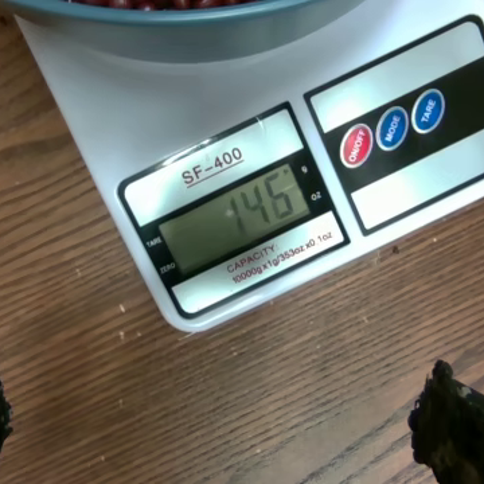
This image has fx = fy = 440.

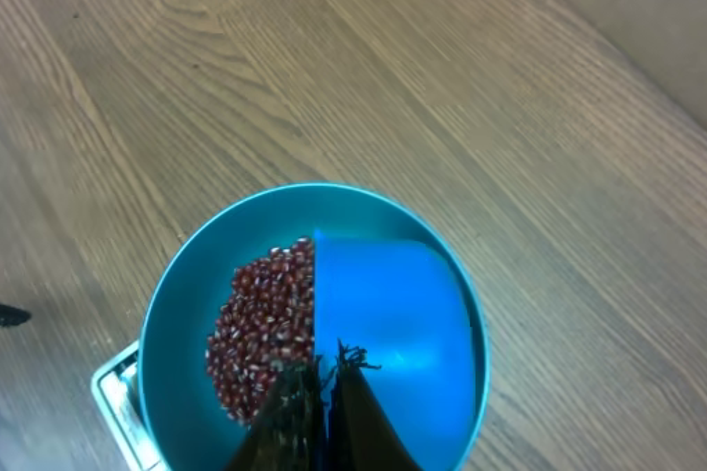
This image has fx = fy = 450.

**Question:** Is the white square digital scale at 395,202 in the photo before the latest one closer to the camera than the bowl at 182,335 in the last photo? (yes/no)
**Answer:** Yes.

